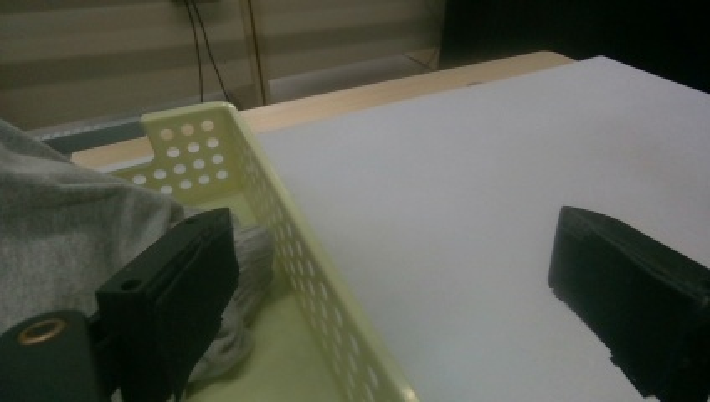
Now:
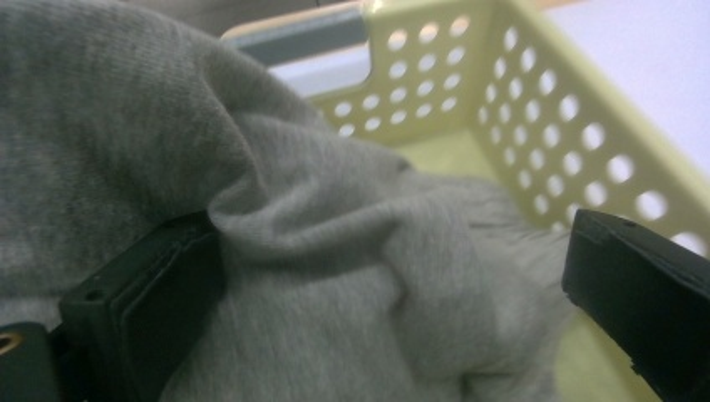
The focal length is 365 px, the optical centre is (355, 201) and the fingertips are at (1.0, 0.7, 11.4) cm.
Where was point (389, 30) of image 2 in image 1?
[159, 129]
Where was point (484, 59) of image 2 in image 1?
[235, 145]
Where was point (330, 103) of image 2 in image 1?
[128, 174]
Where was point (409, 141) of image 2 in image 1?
[202, 201]
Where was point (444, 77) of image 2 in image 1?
[210, 157]
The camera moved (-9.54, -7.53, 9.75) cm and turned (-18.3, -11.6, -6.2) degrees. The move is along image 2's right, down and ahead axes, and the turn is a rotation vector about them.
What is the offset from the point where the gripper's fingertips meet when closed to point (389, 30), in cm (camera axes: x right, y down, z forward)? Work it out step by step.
Match in image 1: (159, 129)
Lens distortion: small
With the camera's turn undone = (159, 129) rotated by (18.3, 11.6, 6.2) degrees = (243, -11)
Shift in x = 243 − 389 = -146 px
Pixels from centre = 243 − 355 = -112 px
Depth = (focal length × move right − pixels from centre × move ahead) / shift = (365 × (-9.54) − (-112) × 9.75) / (-146) = (-3482.1 − (-1092)) / (-146) = -2390.1 / (-146) = 16.4 cm
Right of the camera = (x − centre x) × depth / focal length = (389 − 355) × 16.4 / 365 = 1.5 cm
Down from the camera = (y − centre y) × depth / focal length = (30 − 201) × 16.4 / 365 = -7.7 cm
From the fingertips = (right, down, depth) − fingertips = (1.5, -7.7, 16.4) − (1.0, 0.7, 11.4) = (0.5, -8.4, 5.0) cm
Between the fingers? no
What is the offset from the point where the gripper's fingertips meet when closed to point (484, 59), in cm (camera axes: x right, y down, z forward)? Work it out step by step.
Match in image 1: (235, 145)
Lens distortion: small
With the camera's turn undone = (235, 145) rotated by (18.3, 11.6, 6.2) degrees = (318, 10)
Shift in x = 318 − 484 = -166 px
Pixels from centre = 318 − 355 = -37 px
Depth = (focal length × move right − pixels from centre × move ahead) / shift = (365 × (-9.54) − (-37) × 9.75) / (-166) = (-3482.1 − (-360.75)) / (-166) = -3121.35 / (-166) = 18.8 cm
Right of the camera = (x − centre x) × depth / focal length = (484 − 355) × 18.8 / 365 = 6.6 cm
Down from the camera = (y − centre y) × depth / focal length = (59 − 201) × 18.8 / 365 = -7.3 cm
From the fingertips = (right, down, depth) − fingertips = (6.6, -7.3, 18.8) − (1.0, 0.7, 11.4) = (5.6, -8.0, 7.4) cm
Between the fingers? no
